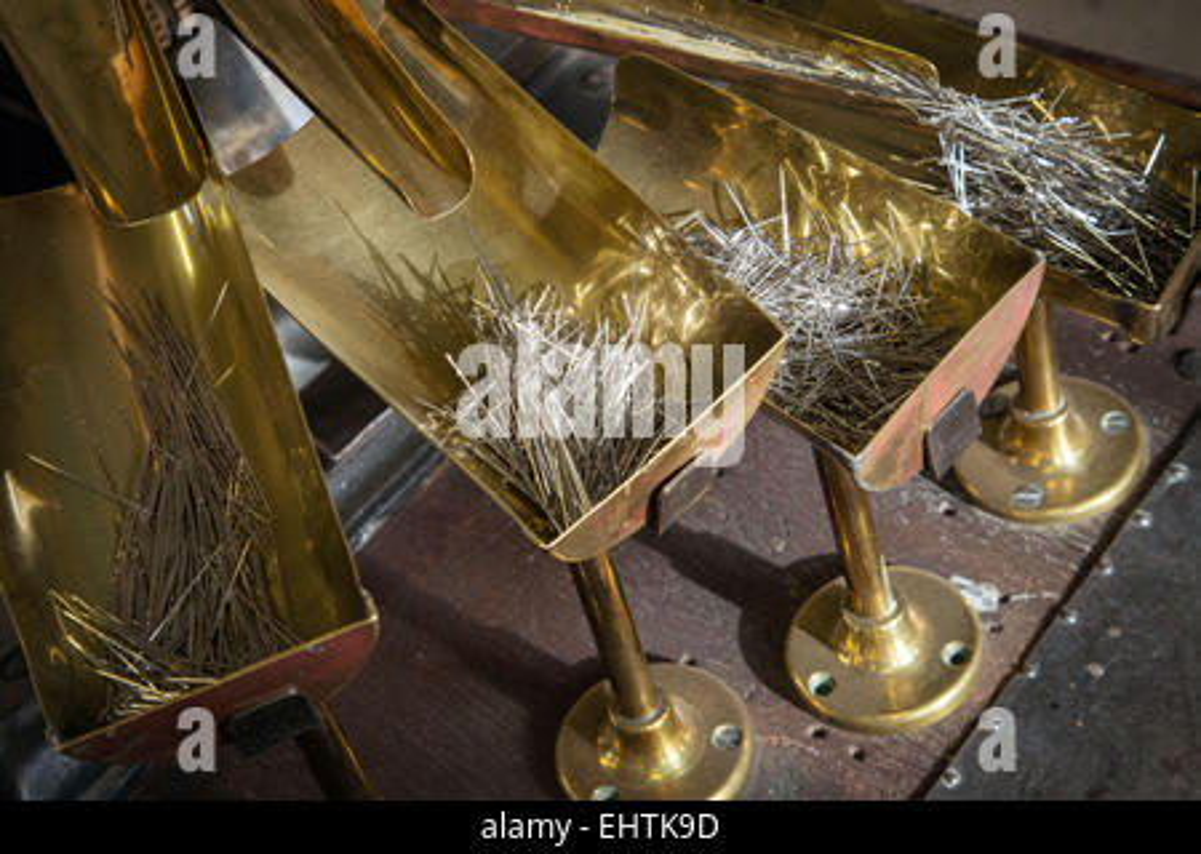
the pile of metal pins at (180, 537) width ... 5.1cm
the pile of metal pins at (180, 537) range from camera ... 47.8cm
the round brass base plate at (641, 764) maximum length ... 5.1cm
measured depth of the round brass base plate at (641, 764) ... 54.2cm
